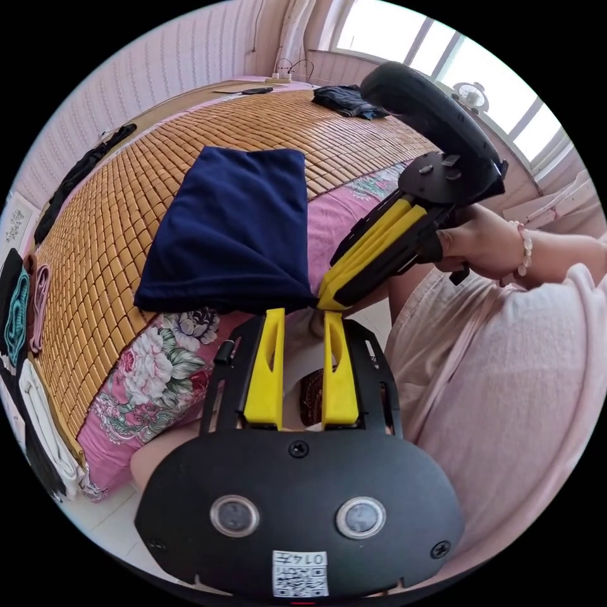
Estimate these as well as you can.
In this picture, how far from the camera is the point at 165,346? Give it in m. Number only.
0.20
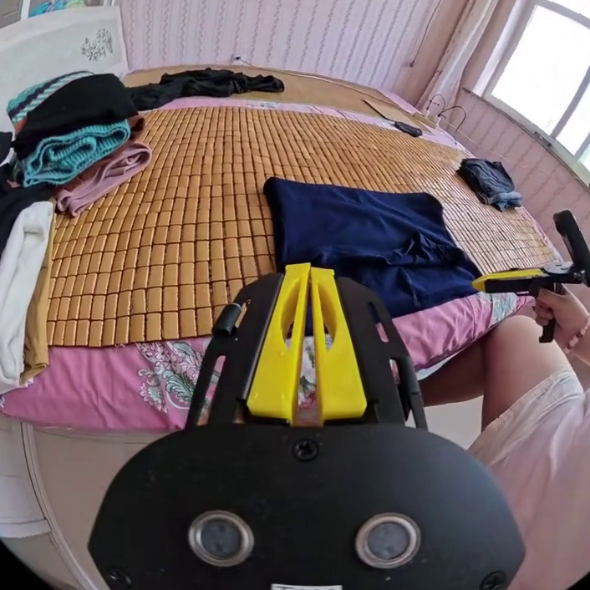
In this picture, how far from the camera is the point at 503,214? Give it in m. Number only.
0.72
